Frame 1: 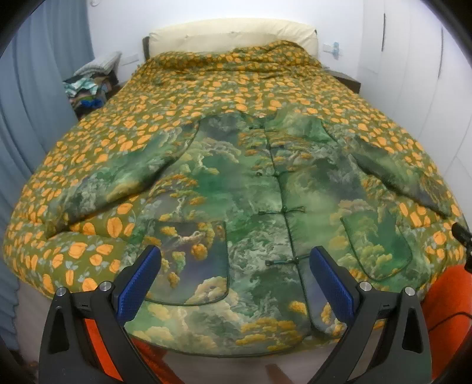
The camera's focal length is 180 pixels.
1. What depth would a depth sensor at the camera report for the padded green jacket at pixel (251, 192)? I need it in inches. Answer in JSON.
{"answer_in": 14.0}
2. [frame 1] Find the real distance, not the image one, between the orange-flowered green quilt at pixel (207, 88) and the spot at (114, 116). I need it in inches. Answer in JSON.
{"answer_in": 20.3}
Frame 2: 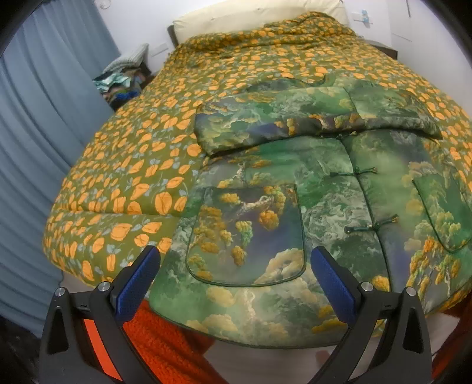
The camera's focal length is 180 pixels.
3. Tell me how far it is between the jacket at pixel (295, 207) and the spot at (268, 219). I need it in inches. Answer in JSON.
{"answer_in": 1.6}
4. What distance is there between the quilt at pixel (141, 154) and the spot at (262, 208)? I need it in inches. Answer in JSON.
{"answer_in": 15.8}
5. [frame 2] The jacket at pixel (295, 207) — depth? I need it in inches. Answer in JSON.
{"answer_in": 9.3}
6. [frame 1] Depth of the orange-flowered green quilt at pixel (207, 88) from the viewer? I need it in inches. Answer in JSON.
{"answer_in": 33.2}
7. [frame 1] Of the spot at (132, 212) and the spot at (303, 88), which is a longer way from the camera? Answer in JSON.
{"answer": "spot at (303, 88)"}
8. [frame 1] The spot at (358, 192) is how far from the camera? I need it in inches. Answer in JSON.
{"answer_in": 13.3}
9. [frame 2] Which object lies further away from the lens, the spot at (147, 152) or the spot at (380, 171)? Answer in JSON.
{"answer": "spot at (147, 152)"}
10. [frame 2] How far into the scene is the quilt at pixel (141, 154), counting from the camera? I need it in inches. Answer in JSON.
{"answer_in": 18.4}
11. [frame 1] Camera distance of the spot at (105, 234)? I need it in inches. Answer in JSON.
{"answer_in": 12.6}
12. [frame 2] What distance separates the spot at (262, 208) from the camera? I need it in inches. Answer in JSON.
{"answer_in": 9.7}
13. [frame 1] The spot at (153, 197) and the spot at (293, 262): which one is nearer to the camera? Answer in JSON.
{"answer": "spot at (293, 262)"}
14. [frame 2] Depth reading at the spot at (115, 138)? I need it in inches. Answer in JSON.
{"answer_in": 24.9}
